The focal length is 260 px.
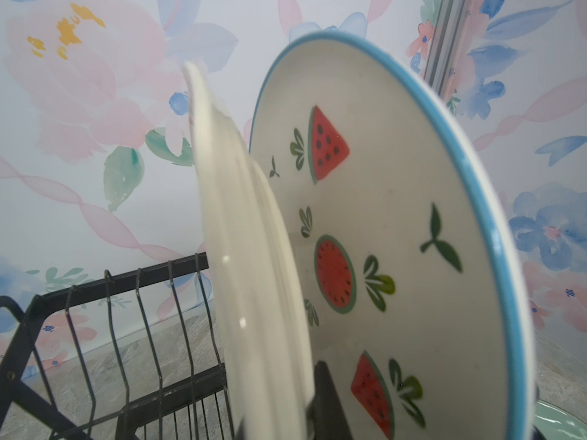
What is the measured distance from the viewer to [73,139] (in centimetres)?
31.4

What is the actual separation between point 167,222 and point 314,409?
40.3 centimetres

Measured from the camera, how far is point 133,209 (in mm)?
380

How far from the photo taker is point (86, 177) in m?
0.336

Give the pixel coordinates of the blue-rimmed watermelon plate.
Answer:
(407, 231)

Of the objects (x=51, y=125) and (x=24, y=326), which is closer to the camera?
(x=24, y=326)

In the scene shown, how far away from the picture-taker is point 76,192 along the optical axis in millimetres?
338

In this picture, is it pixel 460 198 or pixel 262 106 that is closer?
pixel 460 198

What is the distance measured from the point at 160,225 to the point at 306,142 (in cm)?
35.8

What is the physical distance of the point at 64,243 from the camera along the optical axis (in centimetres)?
35.5

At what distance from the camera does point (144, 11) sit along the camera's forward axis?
299 millimetres

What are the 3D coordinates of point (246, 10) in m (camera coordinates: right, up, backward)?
(-0.062, 0.253, -0.345)

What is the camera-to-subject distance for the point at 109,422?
1.118 ft

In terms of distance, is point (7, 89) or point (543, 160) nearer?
point (7, 89)

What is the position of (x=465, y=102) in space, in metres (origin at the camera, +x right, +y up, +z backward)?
(0.329, 0.209, -0.507)

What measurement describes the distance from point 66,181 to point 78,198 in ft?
0.080

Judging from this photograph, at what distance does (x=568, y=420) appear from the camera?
32.4 centimetres
